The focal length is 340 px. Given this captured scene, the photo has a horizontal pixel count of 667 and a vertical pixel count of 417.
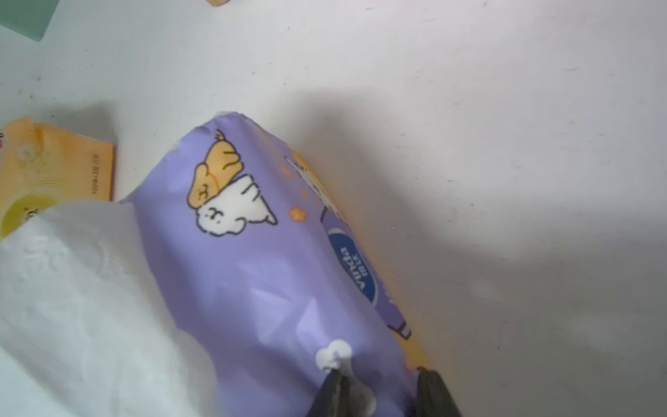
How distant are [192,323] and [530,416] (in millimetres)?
115

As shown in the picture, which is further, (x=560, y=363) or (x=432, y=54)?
(x=432, y=54)

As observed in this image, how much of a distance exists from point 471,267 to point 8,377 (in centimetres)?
13.9

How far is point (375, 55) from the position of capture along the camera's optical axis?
0.157 metres

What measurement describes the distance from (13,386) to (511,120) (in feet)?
0.551

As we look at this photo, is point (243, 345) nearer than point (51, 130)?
Yes

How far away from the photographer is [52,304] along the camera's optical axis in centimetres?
10.1

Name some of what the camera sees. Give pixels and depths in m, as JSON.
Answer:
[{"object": "purple tissue pack", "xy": [265, 263], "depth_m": 0.101}, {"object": "desk", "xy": [570, 105], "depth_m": 0.115}]

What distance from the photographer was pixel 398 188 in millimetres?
144

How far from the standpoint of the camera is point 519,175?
0.121 metres

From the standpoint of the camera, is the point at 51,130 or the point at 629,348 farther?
the point at 51,130

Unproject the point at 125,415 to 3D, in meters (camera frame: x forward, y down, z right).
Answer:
(0.090, 0.046, -0.049)

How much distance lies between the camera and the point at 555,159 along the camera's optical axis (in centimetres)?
11.6

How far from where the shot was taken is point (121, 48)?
25.8 cm

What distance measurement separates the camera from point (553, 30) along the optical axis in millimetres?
120

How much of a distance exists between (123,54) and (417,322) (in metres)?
0.261

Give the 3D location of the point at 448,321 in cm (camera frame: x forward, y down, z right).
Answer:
(12.9, 4.1, 4.6)

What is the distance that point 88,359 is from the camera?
96mm
